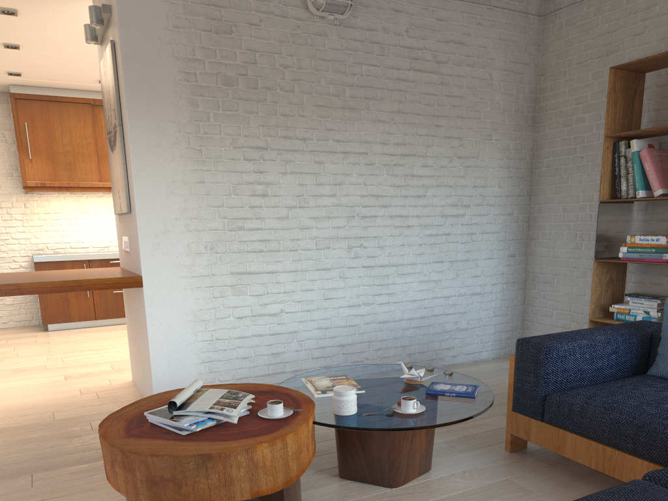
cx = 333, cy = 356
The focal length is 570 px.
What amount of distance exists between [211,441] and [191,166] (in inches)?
86.2

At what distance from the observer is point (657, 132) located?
12.0ft

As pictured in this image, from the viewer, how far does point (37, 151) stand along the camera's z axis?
6.64 metres

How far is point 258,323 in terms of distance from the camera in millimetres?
4017

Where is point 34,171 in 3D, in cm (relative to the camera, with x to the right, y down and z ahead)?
(-351, -217, 667)

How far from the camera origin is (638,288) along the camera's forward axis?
4.20 m

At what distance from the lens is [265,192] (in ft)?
12.7

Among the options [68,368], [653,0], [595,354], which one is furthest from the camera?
[68,368]

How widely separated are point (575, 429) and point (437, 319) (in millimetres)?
2234

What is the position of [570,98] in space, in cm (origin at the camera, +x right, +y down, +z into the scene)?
(187, -205, 451)

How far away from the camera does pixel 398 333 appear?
4.59 metres

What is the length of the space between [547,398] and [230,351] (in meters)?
2.14

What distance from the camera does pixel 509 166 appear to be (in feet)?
15.7

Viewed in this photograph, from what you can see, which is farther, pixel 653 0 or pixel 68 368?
pixel 68 368

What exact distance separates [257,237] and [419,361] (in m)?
1.73

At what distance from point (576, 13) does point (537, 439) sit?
3.50 meters

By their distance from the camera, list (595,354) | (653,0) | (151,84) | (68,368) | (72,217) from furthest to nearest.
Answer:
(72,217), (68,368), (653,0), (151,84), (595,354)

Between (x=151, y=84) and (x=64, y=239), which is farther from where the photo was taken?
(x=64, y=239)

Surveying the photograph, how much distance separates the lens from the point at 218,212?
3.74 m

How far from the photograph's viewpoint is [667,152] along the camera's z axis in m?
3.77

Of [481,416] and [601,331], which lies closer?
[601,331]

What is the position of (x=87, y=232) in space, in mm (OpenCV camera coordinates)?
(-3221, -1621, 7438)

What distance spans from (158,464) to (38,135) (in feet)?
20.3
